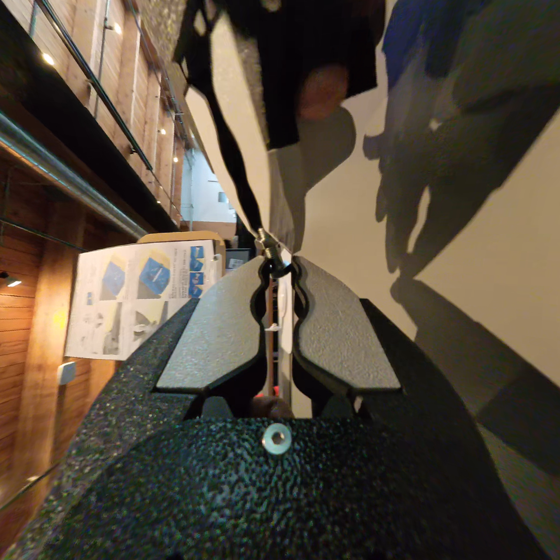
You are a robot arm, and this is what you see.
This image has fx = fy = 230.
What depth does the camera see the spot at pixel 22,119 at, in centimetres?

218.2cm

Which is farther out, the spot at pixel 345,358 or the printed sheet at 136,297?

The printed sheet at 136,297

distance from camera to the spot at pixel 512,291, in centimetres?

8.3cm

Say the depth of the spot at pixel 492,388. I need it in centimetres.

8.9cm

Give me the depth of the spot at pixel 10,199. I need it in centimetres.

258.5cm

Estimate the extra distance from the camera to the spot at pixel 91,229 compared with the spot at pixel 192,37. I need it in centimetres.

375.1cm

